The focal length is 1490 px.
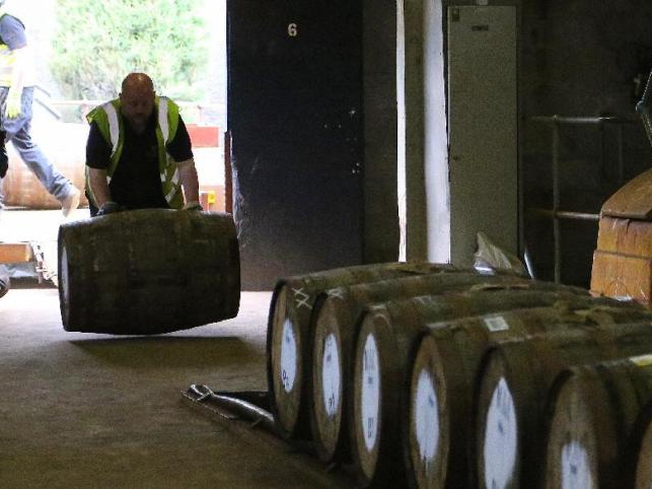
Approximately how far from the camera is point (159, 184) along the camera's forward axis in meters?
9.11

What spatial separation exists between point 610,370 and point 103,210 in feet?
18.5

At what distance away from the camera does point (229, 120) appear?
36.4 ft

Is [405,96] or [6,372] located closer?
[6,372]

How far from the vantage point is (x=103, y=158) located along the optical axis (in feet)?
29.2

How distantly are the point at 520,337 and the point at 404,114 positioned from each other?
6.21 m

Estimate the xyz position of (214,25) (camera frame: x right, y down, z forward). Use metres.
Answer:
(-2.64, -5.18, 35.50)

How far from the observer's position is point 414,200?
33.3 ft

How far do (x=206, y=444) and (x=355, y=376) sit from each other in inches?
46.5

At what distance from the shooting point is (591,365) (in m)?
3.49

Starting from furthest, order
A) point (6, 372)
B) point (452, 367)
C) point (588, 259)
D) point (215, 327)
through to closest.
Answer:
point (588, 259) > point (215, 327) > point (6, 372) > point (452, 367)

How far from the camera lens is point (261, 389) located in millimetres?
6992

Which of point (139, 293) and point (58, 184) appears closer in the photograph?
point (139, 293)

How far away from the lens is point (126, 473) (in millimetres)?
5403

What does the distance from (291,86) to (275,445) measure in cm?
575

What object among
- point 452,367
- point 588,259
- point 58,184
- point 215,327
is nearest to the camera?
point 452,367

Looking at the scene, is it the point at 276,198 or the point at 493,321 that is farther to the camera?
the point at 276,198

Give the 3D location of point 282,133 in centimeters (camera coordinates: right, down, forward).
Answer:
(-32, -83, 1113)

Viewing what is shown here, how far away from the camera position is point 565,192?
10.8 m

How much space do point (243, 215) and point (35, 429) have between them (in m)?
5.12

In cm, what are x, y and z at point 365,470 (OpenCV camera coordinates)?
(13, 73, 482)

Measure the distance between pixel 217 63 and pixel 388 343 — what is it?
1195 inches

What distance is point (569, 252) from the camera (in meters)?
10.9
